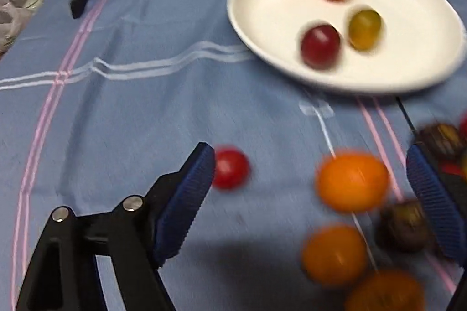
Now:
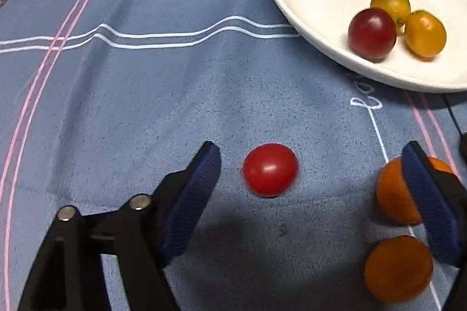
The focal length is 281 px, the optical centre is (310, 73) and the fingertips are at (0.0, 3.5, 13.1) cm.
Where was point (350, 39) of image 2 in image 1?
[300, 54]
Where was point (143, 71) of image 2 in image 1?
[131, 96]
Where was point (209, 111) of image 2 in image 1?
[181, 126]
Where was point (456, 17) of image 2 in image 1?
[413, 17]
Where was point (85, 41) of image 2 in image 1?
[84, 75]
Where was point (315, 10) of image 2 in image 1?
[274, 30]
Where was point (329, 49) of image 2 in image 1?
[281, 66]
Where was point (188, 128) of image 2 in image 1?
[165, 141]
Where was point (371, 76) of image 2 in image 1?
[320, 87]
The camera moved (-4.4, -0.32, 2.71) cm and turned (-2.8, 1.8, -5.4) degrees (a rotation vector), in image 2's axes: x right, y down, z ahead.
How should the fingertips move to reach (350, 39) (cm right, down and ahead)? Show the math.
Same point in image 1: (300, 54)
Lens distortion: small
With the camera's turn undone = (300, 54) rotated by (2.8, -1.8, 5.4) degrees = (294, 39)
Disparity in x = 294 - 350 = -56 px
Pixels from centre = 294 - 310 = -16 px
Depth = (focal length * move right - pixels from centre * move ahead) / disparity = (281 * (-4.4) - (-16) * 2.71) / (-56) = (-1236.4 - (-43.36)) / (-56) = -1193.04 / (-56) = 21.3 cm
Right of the camera = (x - centre x) * depth / focal length = (350 - 310) * 21.3 / 281 = 3.0 cm
Down from the camera = (y - centre y) * depth / focal length = (39 - 73) * 21.3 / 281 = -2.6 cm
Offset = (right, down, depth) - fingertips = (3.0, -2.6, 21.3) - (0.0, 3.5, 13.1) = (3.0, -6.1, 8.2) cm
Is that point where the fingertips would close? no
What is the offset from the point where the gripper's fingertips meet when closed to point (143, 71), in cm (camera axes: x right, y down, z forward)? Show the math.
Same point in image 1: (131, 96)
Lens distortion: too large to triangulate
Depth ~ 18.4 cm
Right of the camera ~ -12.4 cm
Down from the camera ~ -0.1 cm
Offset = (right, down, depth) - fingertips = (-12.4, -0.1, 18.4) - (0.0, 3.5, 13.1) = (-12.4, -3.6, 5.3) cm
Is that point where the fingertips would close? no
